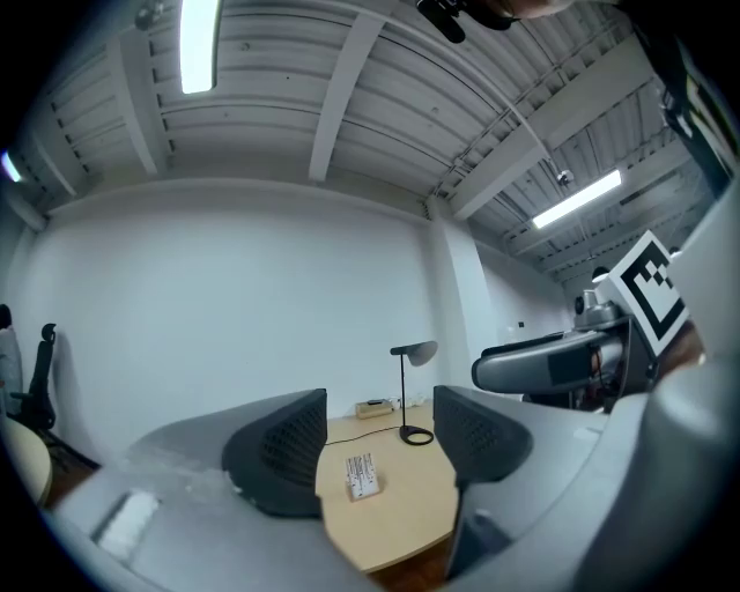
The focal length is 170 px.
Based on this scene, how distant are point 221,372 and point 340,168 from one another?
2048 millimetres

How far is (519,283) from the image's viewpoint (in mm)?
2583

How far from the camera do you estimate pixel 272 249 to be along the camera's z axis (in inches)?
46.67

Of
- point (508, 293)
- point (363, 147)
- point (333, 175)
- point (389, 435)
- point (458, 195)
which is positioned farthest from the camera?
point (508, 293)

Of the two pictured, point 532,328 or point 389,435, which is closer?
point 389,435

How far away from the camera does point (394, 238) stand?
5.496 ft

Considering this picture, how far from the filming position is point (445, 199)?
192.2cm

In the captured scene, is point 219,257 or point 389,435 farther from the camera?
point 219,257

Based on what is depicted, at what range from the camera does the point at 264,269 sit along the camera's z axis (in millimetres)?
1122

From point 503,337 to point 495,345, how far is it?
0.319 meters

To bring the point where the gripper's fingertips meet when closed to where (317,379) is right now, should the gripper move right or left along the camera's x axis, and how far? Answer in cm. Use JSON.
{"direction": "left", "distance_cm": 38.3}

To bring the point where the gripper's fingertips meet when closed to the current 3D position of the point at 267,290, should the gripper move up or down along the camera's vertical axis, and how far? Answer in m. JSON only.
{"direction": "up", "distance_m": 0.121}

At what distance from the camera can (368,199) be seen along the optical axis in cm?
155.1

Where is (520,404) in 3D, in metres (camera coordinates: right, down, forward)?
(0.060, 0.042, 0.053)

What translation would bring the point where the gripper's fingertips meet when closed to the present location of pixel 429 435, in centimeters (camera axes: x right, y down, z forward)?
(25.3, 59.0, 58.5)

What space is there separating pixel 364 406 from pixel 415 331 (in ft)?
2.384

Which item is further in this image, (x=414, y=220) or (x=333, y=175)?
(x=414, y=220)

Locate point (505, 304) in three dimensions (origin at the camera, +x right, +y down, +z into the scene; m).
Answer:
(1.894, 0.059, 2.193)

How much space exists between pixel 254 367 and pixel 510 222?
3600 millimetres

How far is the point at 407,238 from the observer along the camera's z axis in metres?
1.745

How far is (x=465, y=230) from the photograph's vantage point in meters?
1.860

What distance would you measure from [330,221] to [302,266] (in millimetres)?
513

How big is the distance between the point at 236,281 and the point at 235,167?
45.28 inches

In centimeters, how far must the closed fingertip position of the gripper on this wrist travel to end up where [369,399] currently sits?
122.6

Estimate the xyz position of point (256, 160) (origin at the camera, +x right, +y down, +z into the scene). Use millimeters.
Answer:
(-1135, -1347, 1218)

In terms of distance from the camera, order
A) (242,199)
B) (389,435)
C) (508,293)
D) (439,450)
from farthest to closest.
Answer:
(508,293), (242,199), (389,435), (439,450)

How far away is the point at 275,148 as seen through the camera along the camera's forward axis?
1239 mm
